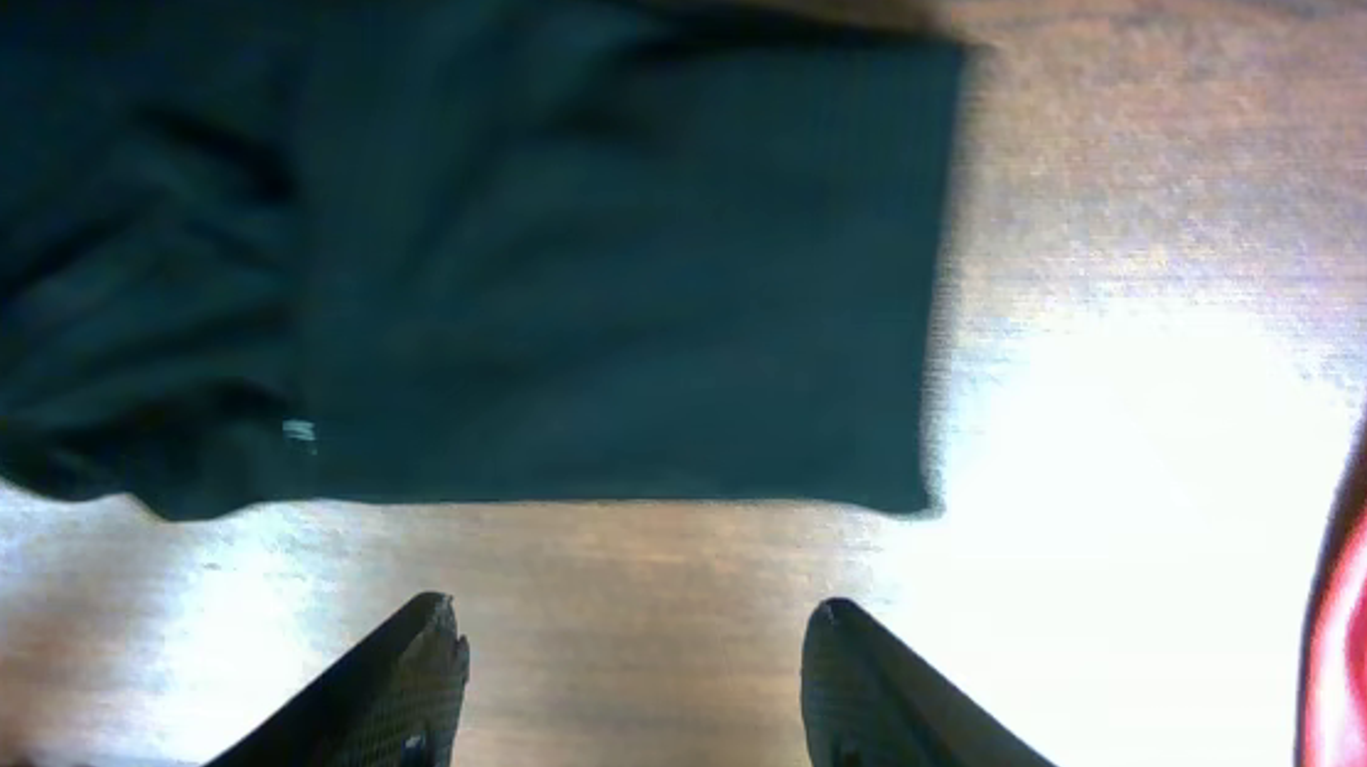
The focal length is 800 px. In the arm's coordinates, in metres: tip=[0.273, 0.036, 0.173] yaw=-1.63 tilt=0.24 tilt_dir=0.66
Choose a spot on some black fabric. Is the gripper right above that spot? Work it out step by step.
Black fabric: pixel (360, 227)
Going straight down, the gripper lands at: (717, 324)
Error right in the image ≈ -0.121 m
Error up in the image ≈ 0.029 m
Image right, in the arm's axes = (cos(yaw), sin(yaw)) = (cos(-1.63), sin(-1.63)) = (-0.059, -0.998)
Image up, in the arm's axes = (-sin(yaw), cos(yaw)) = (0.998, -0.059)
Move = error right × image right + error up × image up = -0.121 × (-0.059, -0.998) + 0.029 × (0.998, -0.059) = (0.036, 0.119) m
Target = tip + move = (0.273, 0.036) + (0.036, 0.119) = (0.309, 0.155) m
Length of the move = √(0.036² + 0.119²) = 0.124 m
Lined up (within 0.02 m)? 0.124 ≥ 0.02, so no
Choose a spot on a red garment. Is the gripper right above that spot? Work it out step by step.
Red garment: pixel (1365, 664)
Going straight down, the gripper lands at: (717, 324)
Error right in the image ≈ 0.215 m
Error up in the image ≈ -0.105 m
Image right, in the arm's axes = (cos(yaw), sin(yaw)) = (cos(-1.63), sin(-1.63)) = (-0.059, -0.998)
Image up, in the arm's axes = (-sin(yaw), cos(yaw)) = (0.998, -0.059)
Move = error right × image right + error up × image up = 0.215 × (-0.059, -0.998) + (-0.105) × (0.998, -0.059) = (-0.117, -0.208) m
Target = tip + move = (0.273, 0.036) + (-0.117, -0.208) = (0.156, -0.172) m
Length of the move = √((-0.117)² + (-0.208)²) = 0.239 m
Lined up (within 0.02 m)? 0.239 ≥ 0.02, so no
